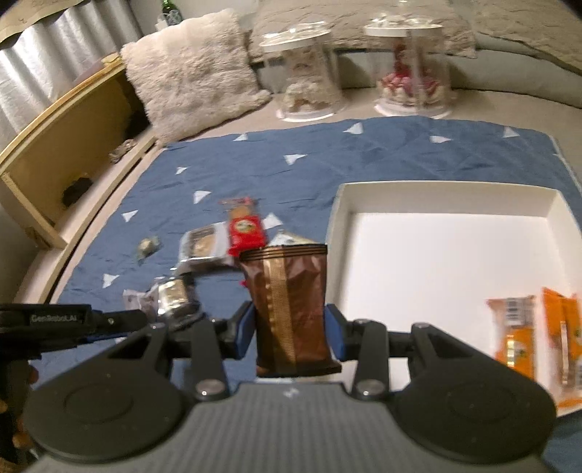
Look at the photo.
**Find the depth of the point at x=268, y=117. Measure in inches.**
approximately 26.6 in

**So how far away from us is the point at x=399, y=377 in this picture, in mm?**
approximately 202 mm

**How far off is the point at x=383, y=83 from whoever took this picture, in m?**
approximately 0.533 m

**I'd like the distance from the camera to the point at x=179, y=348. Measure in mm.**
approximately 85 mm

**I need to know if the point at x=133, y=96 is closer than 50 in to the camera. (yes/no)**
yes

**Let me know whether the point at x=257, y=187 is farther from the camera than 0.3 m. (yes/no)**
yes

